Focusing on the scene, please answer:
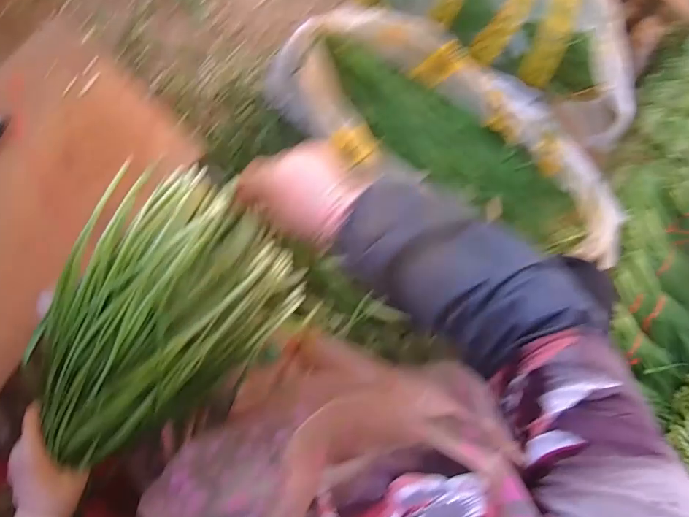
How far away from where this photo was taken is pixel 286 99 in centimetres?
71.2

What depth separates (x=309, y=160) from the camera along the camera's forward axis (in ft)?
1.251

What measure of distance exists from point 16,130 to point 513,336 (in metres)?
0.644

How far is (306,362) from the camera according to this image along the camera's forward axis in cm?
55.5

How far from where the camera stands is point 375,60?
700 millimetres

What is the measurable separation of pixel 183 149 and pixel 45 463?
1.344 ft

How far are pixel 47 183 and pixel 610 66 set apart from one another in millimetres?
1002

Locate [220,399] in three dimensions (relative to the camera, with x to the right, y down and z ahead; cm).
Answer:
(-12.3, 14.3, 42.4)

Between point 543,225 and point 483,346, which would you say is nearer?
point 483,346

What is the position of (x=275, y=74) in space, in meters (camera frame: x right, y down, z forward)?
(-0.117, -0.309, 0.709)

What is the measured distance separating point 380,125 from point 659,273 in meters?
0.599

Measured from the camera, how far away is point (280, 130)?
0.796m

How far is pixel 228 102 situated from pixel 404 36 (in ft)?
1.184

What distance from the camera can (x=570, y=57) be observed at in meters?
0.760

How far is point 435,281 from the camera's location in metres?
0.319

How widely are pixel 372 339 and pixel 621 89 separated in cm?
68.8

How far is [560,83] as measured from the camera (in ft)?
2.628

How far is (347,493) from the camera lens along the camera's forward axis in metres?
0.248

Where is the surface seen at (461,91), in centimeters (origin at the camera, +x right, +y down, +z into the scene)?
(20.9, -29.1, 73.5)
